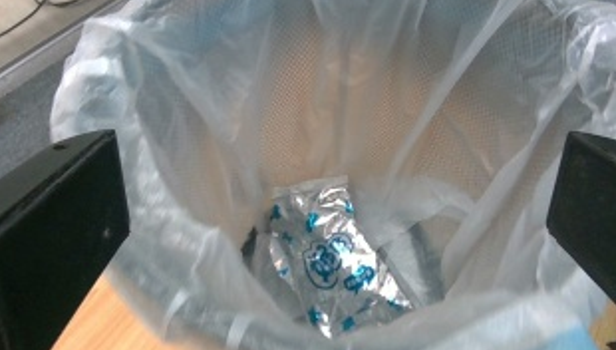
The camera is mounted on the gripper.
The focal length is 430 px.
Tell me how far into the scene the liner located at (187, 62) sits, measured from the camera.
240 mm

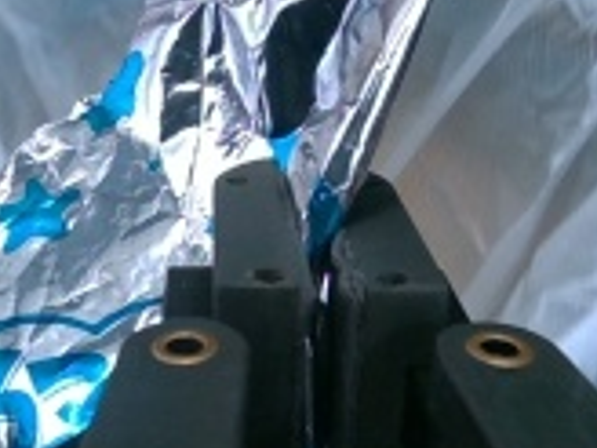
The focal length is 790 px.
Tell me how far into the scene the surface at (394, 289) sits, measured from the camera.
85 mm

